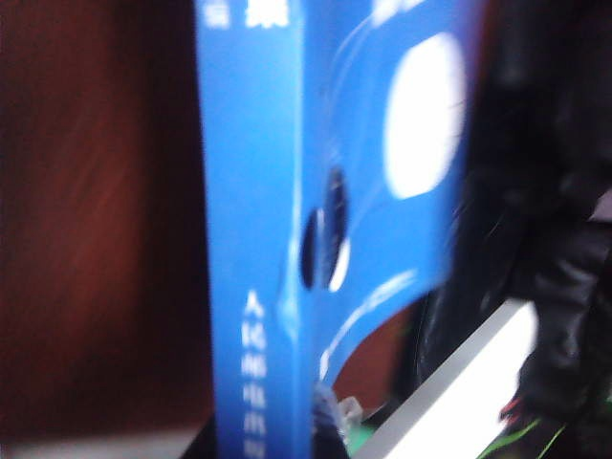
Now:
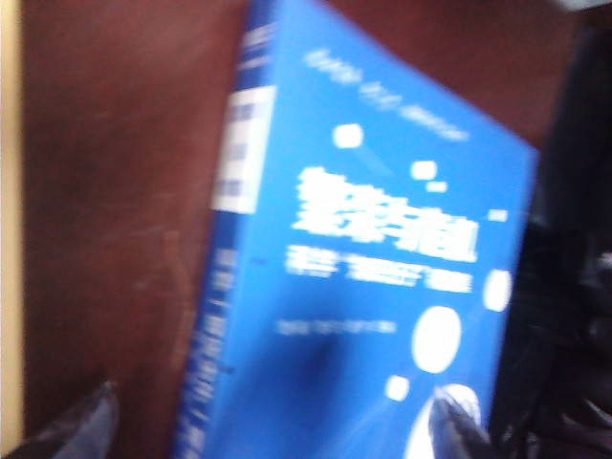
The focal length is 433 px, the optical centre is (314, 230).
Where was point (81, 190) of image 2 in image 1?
out of view
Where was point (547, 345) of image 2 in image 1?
[518, 217]
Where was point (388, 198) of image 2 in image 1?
out of view
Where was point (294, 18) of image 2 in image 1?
out of view
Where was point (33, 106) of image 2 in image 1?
out of view
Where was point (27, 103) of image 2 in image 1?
out of view
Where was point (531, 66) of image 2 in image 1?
out of view
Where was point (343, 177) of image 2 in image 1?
out of view
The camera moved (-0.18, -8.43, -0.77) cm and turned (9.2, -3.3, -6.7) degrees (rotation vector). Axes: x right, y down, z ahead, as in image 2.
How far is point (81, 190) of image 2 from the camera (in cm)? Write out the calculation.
In image 1: out of view, so can't triangulate
Depth ≈ 10.4 cm
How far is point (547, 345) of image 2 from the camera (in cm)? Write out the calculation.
In image 1: (518, 217)
Lens distortion: small
Without the rotation = (518, 217) rotated by (-9.2, 3.3, 6.7) degrees = (548, 314)
Shift in y = 314 − 345 = -31 px
Pixels from centre = 314 − 230 = 84 px
Depth = (focal length × move down − pixels from centre × move ahead) ÷ shift = (433 × (-8.43) − 84 × (-0.77)) ÷ (-31) = (-3650.19 − (-64.68)) ÷ (-31) = -3585.51 ÷ (-31) = 115.7 cm
